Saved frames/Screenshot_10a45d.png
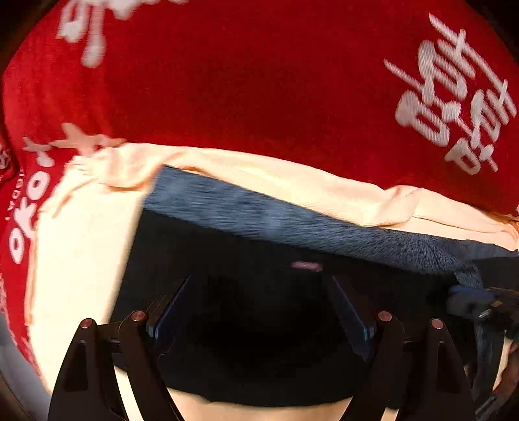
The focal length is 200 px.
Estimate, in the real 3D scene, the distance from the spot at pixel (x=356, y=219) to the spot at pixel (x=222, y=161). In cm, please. Approx. 14.8 cm.
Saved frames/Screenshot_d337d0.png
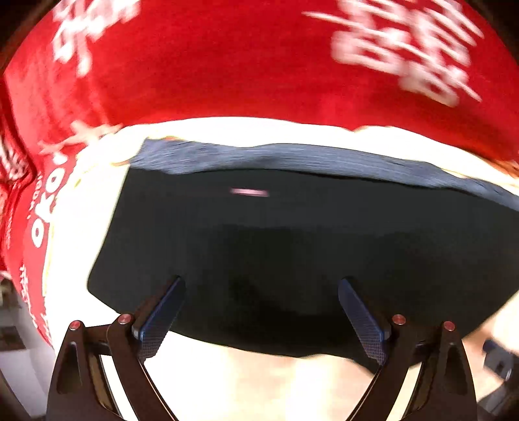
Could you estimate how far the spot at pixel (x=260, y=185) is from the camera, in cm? Approx. 21.8 cm.
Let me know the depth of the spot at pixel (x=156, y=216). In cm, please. Approx. 23.5 cm.
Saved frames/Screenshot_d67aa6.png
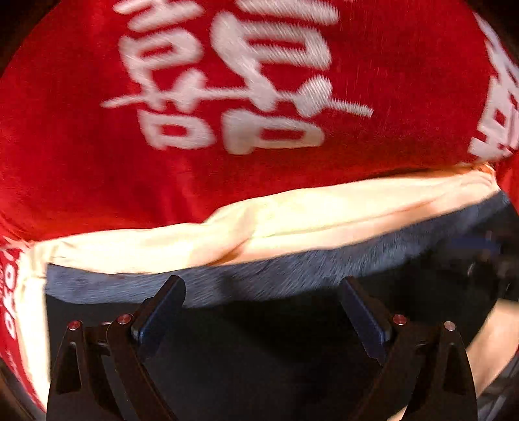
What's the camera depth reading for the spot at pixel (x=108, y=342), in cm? Approx. 4.9 cm.
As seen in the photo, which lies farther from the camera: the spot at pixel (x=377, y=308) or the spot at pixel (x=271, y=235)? The spot at pixel (x=271, y=235).
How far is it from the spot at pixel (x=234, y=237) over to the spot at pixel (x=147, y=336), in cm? Approx. 12.7 cm.
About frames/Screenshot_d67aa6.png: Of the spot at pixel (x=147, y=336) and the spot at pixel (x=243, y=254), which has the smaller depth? The spot at pixel (x=147, y=336).
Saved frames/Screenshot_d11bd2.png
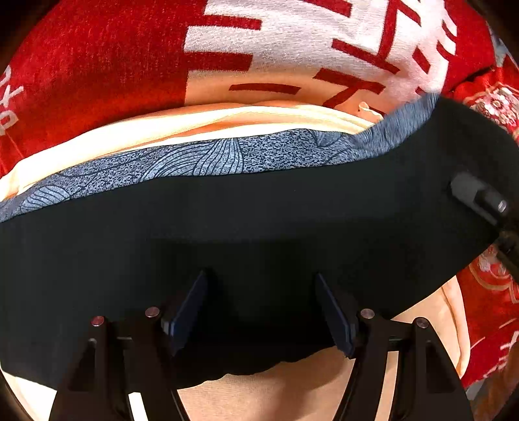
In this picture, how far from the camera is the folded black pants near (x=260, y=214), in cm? Approx. 12.8 cm.
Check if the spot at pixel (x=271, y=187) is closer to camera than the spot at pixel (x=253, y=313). No.
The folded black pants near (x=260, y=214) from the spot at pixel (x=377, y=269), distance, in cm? Approx. 9.6 cm.
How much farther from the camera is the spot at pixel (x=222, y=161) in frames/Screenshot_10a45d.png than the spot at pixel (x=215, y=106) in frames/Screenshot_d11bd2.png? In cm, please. 5.4 cm.
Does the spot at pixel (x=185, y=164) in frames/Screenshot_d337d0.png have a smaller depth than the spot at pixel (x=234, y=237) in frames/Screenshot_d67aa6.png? No.
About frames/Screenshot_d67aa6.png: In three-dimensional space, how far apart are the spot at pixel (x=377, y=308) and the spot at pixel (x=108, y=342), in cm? Approx. 11.5 cm.
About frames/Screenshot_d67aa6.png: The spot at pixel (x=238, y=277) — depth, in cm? Approx. 18.7 cm.
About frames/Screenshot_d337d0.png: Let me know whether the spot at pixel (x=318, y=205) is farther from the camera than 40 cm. No.
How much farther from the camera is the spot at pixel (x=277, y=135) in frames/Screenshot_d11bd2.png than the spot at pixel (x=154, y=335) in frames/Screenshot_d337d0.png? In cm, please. 7.2 cm.
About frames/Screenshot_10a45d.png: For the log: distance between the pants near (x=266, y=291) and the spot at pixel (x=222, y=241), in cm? Approx. 5.8 cm.
